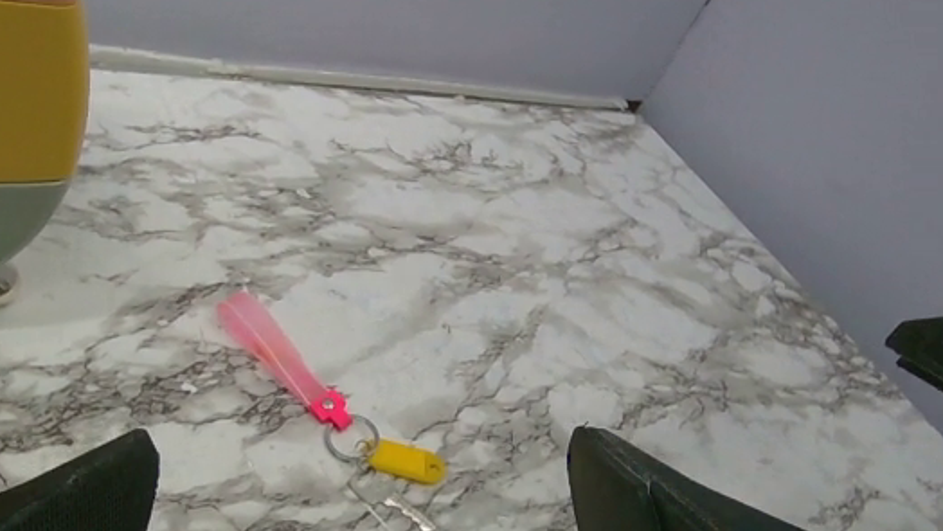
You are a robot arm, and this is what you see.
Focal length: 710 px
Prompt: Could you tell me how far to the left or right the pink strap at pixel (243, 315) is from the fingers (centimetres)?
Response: It comes to 8.4 cm left.

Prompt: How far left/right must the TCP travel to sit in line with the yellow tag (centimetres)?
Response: Around 1.0 cm right.

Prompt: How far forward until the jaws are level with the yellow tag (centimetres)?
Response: That'd be 12.9 cm.

